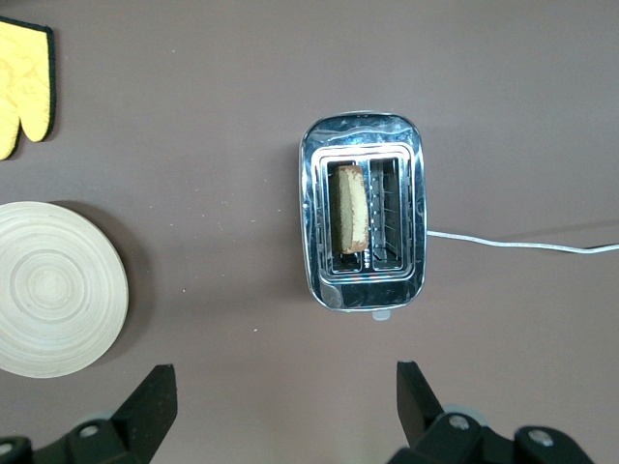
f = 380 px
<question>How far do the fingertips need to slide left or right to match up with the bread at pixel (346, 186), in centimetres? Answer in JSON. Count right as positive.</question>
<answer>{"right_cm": 5.3}</answer>
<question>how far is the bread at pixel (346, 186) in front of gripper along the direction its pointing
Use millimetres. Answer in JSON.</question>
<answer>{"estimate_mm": 276}</answer>
